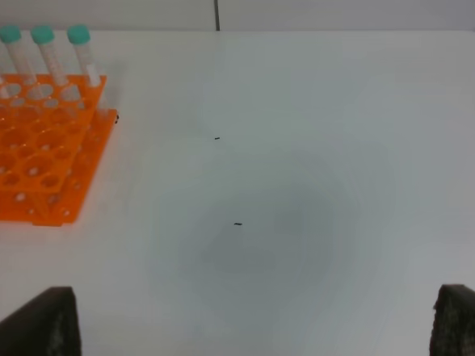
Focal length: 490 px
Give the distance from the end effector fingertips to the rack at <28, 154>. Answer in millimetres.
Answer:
Roughly 413 mm.
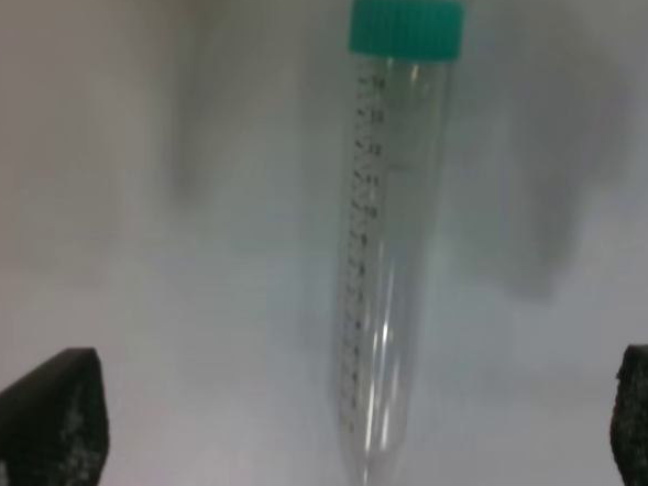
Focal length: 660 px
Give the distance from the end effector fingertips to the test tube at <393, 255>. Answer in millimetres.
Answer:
Roughly 39 mm.
